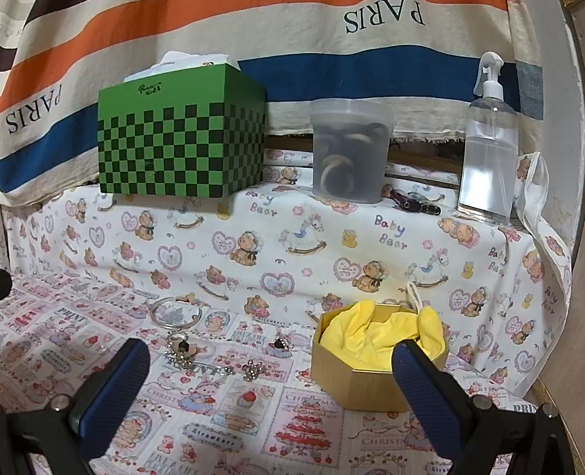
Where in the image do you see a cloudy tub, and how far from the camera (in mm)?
(351,155), 276 mm

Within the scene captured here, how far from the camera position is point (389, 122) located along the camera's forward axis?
0.890 feet

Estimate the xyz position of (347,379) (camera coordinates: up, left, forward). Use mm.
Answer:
(-104, -43, 191)

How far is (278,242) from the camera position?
0.966ft

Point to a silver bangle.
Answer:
(176, 312)

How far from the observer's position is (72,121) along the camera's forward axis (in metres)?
0.30

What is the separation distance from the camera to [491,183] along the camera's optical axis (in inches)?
10.86

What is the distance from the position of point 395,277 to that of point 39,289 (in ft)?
1.63

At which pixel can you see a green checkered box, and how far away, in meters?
[180,139], 0.256 meters

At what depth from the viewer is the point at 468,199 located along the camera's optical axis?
0.30m

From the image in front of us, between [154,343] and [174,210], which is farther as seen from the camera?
[174,210]

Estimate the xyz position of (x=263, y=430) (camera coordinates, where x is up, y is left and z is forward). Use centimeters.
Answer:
(-13.9, 1.9, 17.1)

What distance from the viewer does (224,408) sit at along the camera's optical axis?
7.35 inches

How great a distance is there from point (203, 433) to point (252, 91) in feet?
1.12

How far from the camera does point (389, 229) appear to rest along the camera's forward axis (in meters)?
0.26

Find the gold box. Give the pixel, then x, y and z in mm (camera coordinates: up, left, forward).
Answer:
(360,386), at (-109, -53, 187)

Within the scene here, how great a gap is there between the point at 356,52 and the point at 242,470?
443mm

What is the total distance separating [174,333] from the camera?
0.905 feet

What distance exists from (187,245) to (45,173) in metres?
0.29

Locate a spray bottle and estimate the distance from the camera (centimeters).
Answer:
(488,148), 26.6 centimeters

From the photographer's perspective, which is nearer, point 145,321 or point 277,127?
point 145,321

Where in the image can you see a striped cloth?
(226, 3)

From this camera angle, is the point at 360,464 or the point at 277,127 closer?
the point at 360,464
